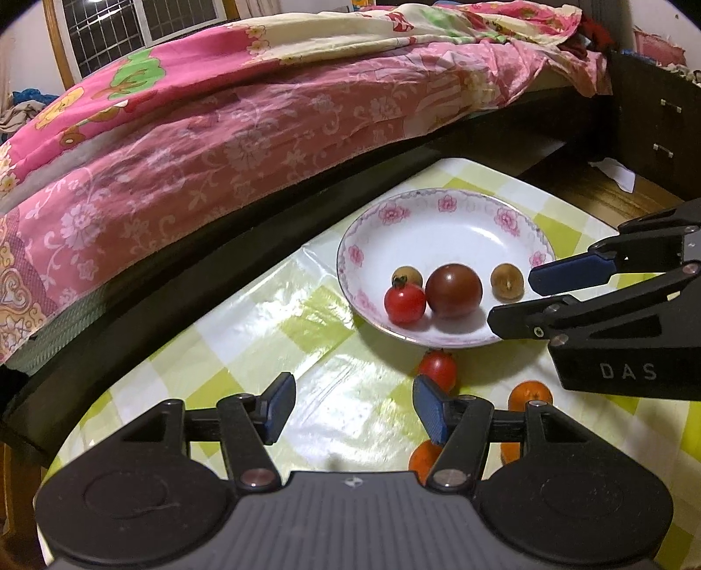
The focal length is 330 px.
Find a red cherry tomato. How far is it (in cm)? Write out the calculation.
Location: (405, 303)
Endpoints: (385, 311), (426, 299)
Apparent size = sqrt((426 - 385)^2 + (311 - 299)^2) = 43 px
True size ≈ 3.1 cm
Distance from the camera = focal length * true size / apparent size = 330 * 3.1 / 43 = 23.8 cm
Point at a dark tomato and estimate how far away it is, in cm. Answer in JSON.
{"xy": [454, 290], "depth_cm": 21.7}
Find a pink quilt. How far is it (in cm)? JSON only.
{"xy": [263, 110], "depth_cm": 25.5}
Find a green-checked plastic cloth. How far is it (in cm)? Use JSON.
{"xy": [246, 342], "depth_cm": 26.2}
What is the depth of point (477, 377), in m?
0.216
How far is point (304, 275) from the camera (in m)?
0.296
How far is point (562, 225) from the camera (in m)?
0.293
